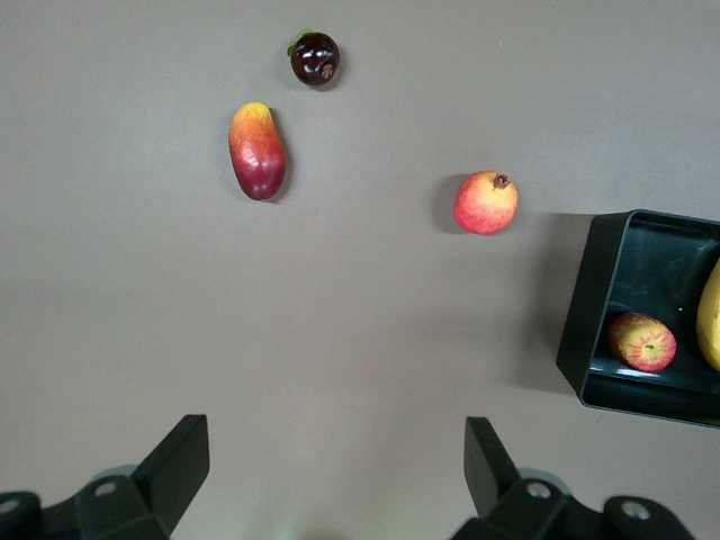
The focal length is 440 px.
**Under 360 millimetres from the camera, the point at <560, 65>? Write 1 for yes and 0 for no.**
0

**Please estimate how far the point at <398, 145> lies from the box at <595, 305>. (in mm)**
319

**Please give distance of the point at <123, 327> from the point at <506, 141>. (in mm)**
610

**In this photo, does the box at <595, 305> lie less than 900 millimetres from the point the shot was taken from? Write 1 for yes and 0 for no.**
1

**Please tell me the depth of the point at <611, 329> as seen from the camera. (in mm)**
585

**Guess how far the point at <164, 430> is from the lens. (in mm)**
676

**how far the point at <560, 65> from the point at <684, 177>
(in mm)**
221

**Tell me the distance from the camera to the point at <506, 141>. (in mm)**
572

